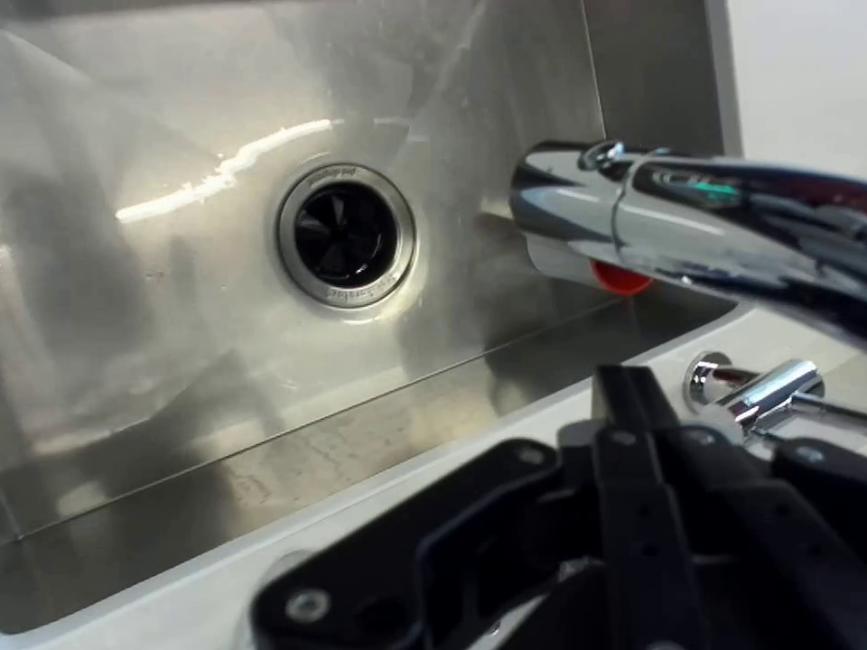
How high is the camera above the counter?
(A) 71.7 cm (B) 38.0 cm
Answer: B
